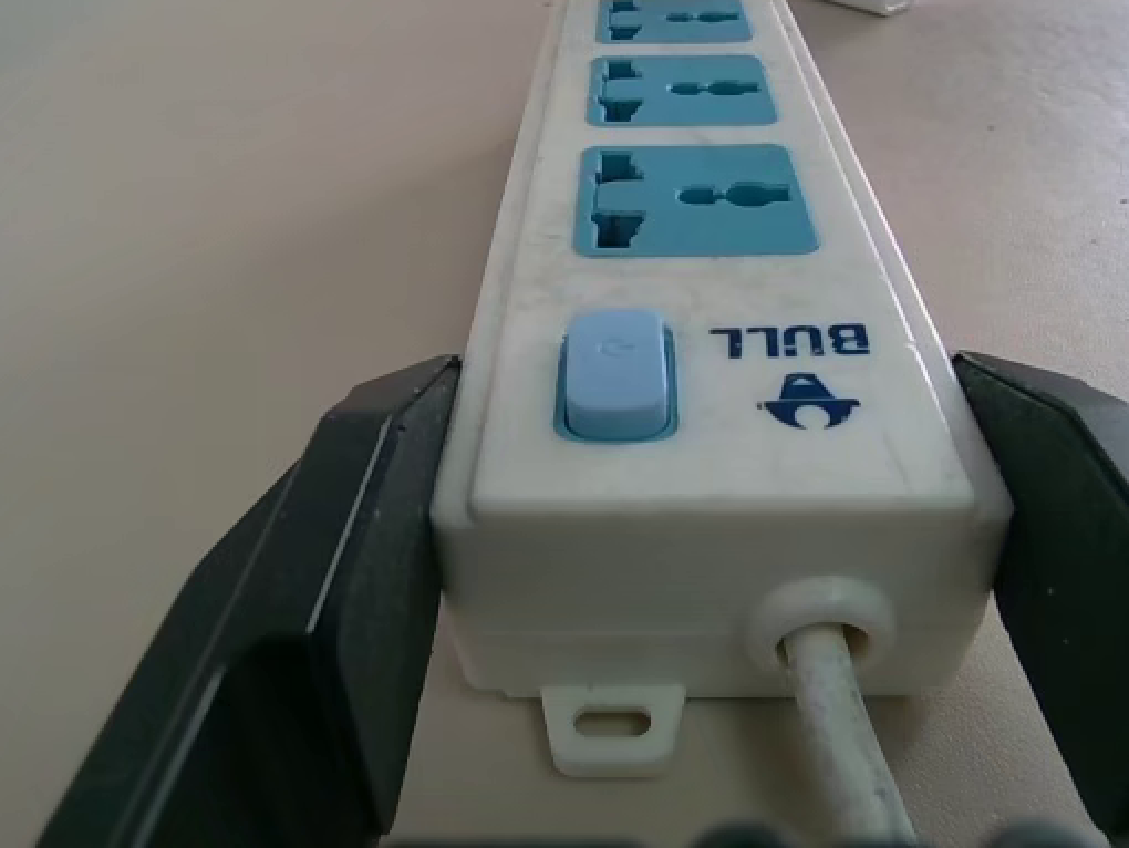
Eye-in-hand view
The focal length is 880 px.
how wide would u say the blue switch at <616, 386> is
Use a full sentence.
Edge to edge, the blue switch at <616, 386> spans 0.012 m.
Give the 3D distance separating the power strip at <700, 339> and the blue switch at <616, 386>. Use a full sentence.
The power strip at <700, 339> and the blue switch at <616, 386> sit about 0.016 m from each other.
